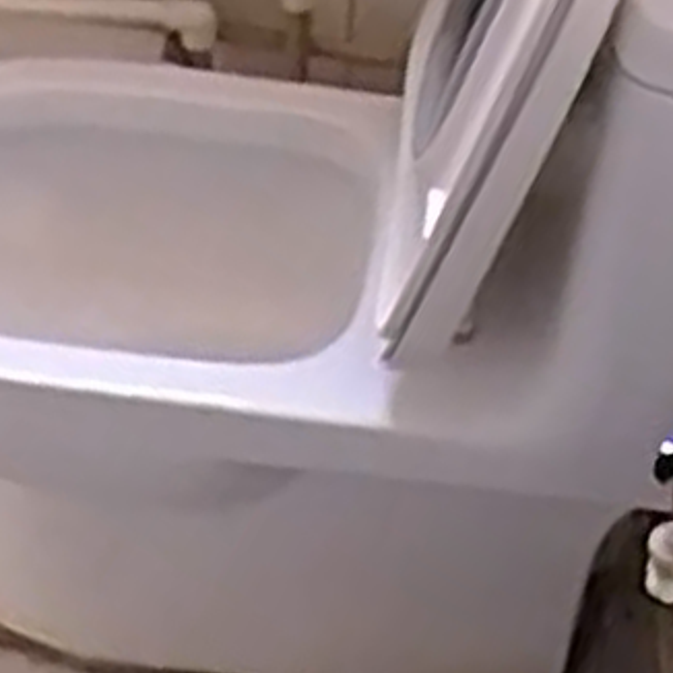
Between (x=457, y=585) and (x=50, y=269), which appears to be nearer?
(x=457, y=585)

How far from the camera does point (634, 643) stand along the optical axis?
1.448m

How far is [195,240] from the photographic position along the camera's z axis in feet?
4.557

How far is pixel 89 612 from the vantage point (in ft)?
4.680

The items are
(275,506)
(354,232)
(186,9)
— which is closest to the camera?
(275,506)

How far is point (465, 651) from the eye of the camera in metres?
1.241

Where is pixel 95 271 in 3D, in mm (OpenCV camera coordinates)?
(-200, -55, 1383)

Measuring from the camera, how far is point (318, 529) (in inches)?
46.69

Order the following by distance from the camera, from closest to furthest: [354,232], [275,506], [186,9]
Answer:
[275,506]
[354,232]
[186,9]

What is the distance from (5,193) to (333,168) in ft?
0.913

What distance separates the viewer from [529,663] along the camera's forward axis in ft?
4.029

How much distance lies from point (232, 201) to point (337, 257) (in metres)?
0.106

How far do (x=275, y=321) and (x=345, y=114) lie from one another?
0.180m

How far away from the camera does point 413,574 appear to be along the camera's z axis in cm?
120.5

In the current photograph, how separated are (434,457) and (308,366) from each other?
106mm

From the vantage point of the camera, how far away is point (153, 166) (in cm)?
139.6

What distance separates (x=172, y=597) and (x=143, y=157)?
36.7 centimetres

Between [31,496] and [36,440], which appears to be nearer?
[36,440]

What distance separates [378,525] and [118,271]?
0.358 meters

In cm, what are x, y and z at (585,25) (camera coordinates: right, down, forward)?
(16.1, -20.1, 103.6)

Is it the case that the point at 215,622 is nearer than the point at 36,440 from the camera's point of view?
No

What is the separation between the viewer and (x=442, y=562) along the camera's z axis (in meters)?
1.183

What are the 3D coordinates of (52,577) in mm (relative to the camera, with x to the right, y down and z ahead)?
(-239, 202, 1439)
